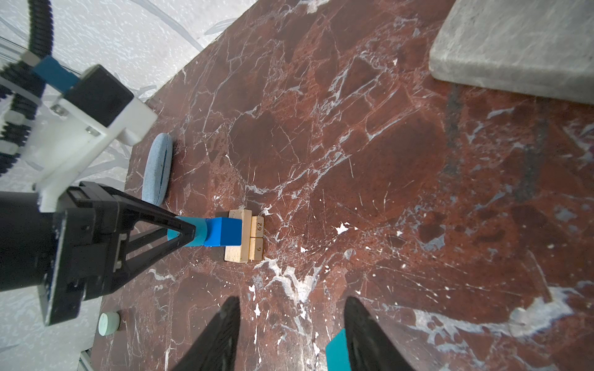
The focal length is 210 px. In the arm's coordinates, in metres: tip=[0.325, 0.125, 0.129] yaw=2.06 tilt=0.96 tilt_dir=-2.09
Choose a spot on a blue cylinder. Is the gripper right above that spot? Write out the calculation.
Blue cylinder: at (199, 232)
Spot straight below the gripper: (369, 280)
Offset right in the image ~ -0.152 m
Offset up in the image ~ 0.044 m
Image right, in the arm's axes = (cos(yaw), sin(yaw)) = (cos(2.06), sin(2.06)) = (-0.470, 0.883)
Image up, in the arm's axes = (-sin(yaw), cos(yaw)) = (-0.883, -0.470)
Move = offset right * image right + offset up * image up = -0.152 * (-0.470, 0.883) + 0.044 * (-0.883, -0.470) = (0.033, -0.155) m
New position = tip + move = (0.325, 0.125) + (0.033, -0.155) = (0.358, -0.030) m
Length of the move = sqrt(0.033**2 + (-0.155)**2) = 0.158 m
Lined up (within 0.02 m)? 0.158 >= 0.02, so no
